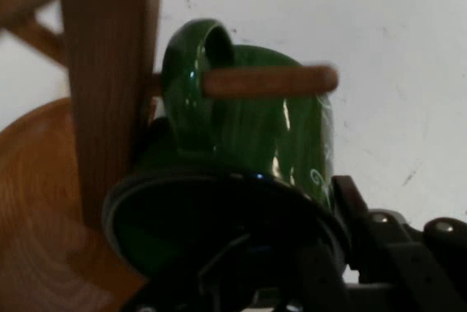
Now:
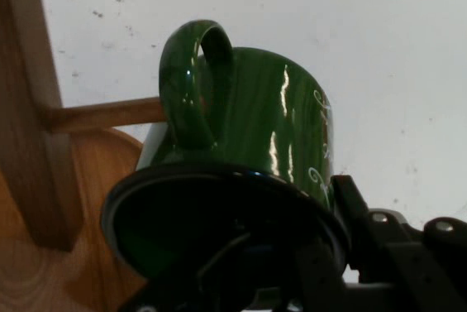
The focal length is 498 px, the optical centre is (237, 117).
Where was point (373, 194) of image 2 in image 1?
[444, 199]
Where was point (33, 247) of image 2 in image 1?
[81, 227]
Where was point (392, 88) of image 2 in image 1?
[465, 85]
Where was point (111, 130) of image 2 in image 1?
hidden
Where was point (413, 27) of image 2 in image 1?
out of view
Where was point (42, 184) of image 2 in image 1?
[118, 159]
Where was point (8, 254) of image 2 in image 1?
[54, 232]
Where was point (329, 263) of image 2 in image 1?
on the gripper
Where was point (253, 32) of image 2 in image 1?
[317, 14]
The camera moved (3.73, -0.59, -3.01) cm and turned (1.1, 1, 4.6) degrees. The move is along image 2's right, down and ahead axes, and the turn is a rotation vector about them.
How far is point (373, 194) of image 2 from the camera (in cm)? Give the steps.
Same point in image 1: (444, 199)
Lens distortion: small
Without the rotation = (444, 199) rotated by (-1.1, -1, -4.6) degrees = (441, 192)
Disparity in x = 441 − 373 = 68 px
Pixels from centre = 441 − 237 = 204 px
Depth = (focal length × move right − pixels from centre × move ahead) ÷ disparity = (498 × 3.73 − 204 × (-3.01)) ÷ 68 = (1857.54 − (-614.04)) ÷ 68 = 2471.58 ÷ 68 = 36.3 cm
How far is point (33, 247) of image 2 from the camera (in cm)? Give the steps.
Same point in image 1: (81, 227)
Lens distortion: small
Without the rotation = (81, 227) rotated by (-1.1, -1, -4.6) degrees = (80, 250)
Disparity in x = 80 − 33 = 47 px
Pixels from centre = 80 − 237 = -157 px
Depth = (focal length × move right − pixels from centre × move ahead) ÷ disparity = (498 × 3.73 − (-157) × (-3.01)) ÷ 47 = (1857.54 − 472.57) ÷ 47 = 1384.97 ÷ 47 = 29.5 cm
